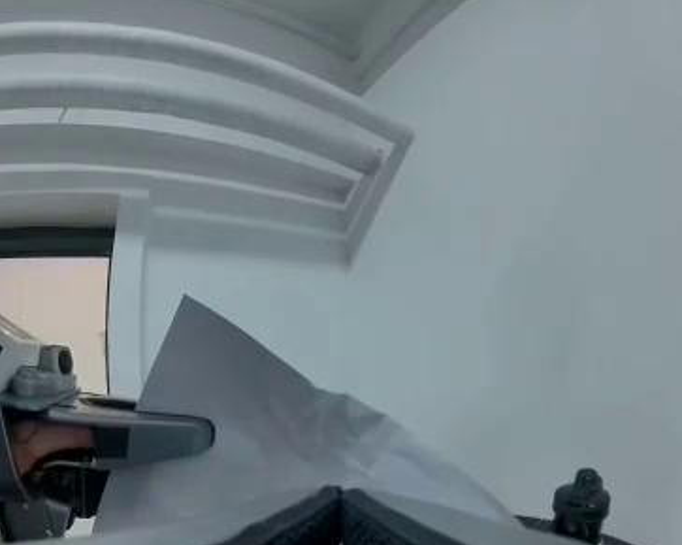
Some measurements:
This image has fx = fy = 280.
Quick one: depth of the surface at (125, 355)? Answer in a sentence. The surface at (125, 355) sits about 87 centimeters away.
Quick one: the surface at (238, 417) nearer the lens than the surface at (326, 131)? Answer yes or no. Yes
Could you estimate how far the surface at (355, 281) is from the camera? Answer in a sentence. It's about 149 centimeters away.
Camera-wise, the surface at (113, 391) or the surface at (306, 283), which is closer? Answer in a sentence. The surface at (113, 391) is closer to the camera.
